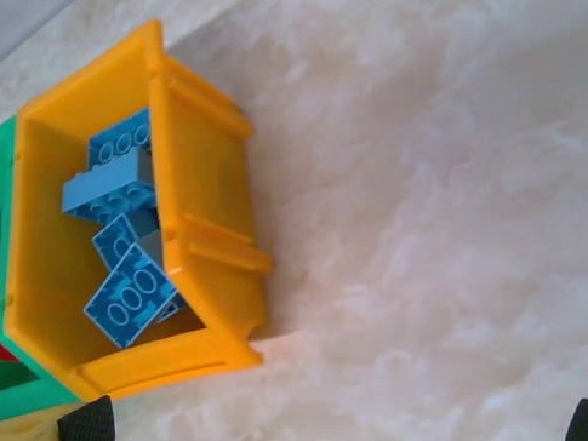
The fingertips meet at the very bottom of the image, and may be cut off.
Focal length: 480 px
How much more forward travel do the fingers need to be level with the blue lego at (130, 135)? A rough figure will do.
0.22 m
What's the approach distance from the fingertips to the orange bin at (216, 264)? A rough figure will do.
0.13 m
State the lateral offset of the blue lego at (130, 135) with respect to the gripper tips. A rough figure will do.
Left 0.12 m
What's the horizontal offset of the blue brick at (137, 290) from the tool tip in this view? A rough figure will do.
Left 0.10 m
Please report the left/right offset of the orange bin at (216, 264) from the gripper. A rough figure will do.
Left 0.06 m
Approach-axis distance from fingertips to the blue brick at (137, 290), please. A rough figure will do.
0.14 m
